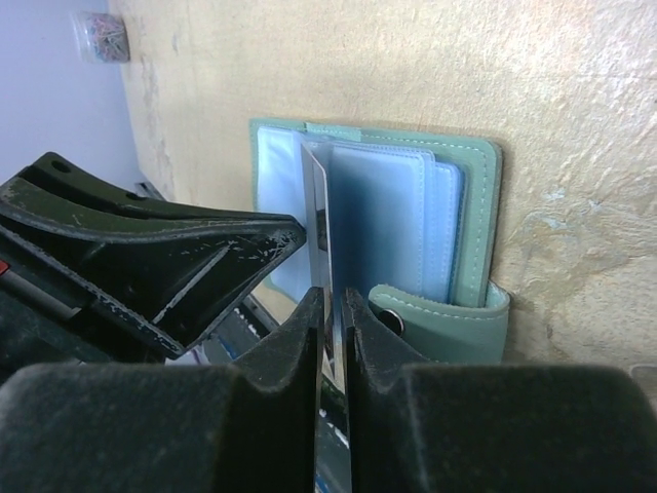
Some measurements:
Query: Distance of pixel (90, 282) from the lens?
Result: Maybe 16.2 cm.
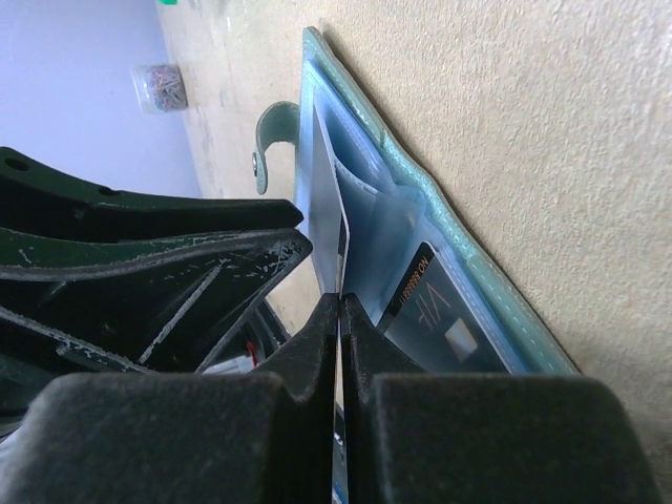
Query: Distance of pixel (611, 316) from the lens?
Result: Maybe 7.4 cm.
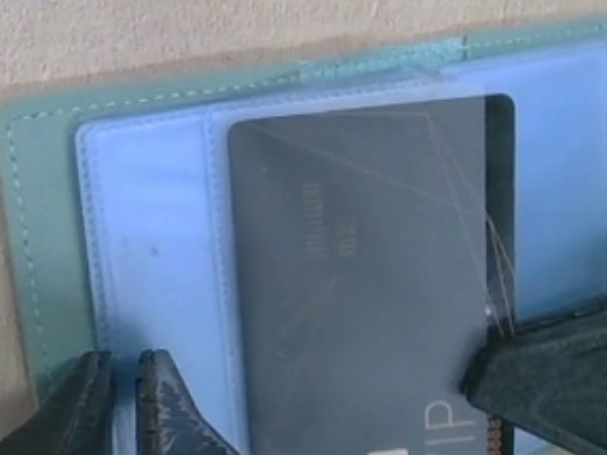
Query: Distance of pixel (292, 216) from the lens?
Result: Maybe 16.0 cm.
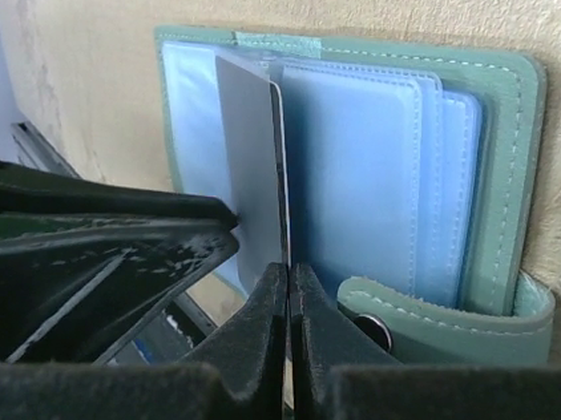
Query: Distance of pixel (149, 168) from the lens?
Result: Maybe 27.9 cm.
